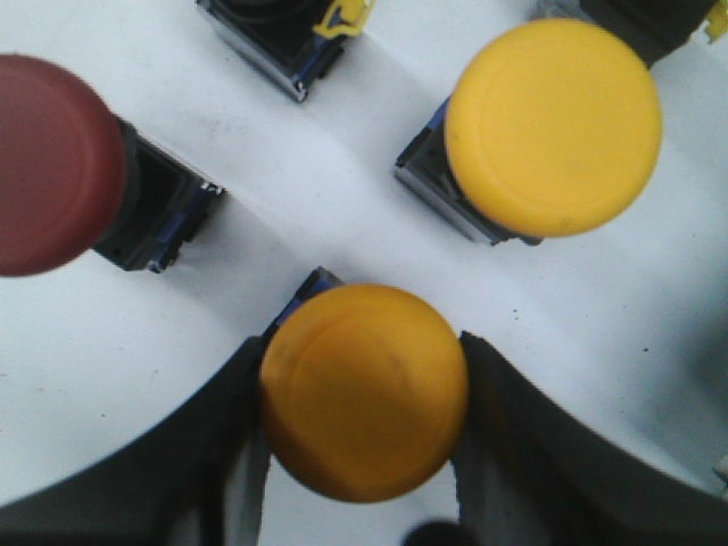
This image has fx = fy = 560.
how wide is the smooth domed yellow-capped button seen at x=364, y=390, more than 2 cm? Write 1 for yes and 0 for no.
1
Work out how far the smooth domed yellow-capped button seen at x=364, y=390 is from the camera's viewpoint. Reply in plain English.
The estimated depth of the smooth domed yellow-capped button seen at x=364, y=390 from the camera is 99 mm.
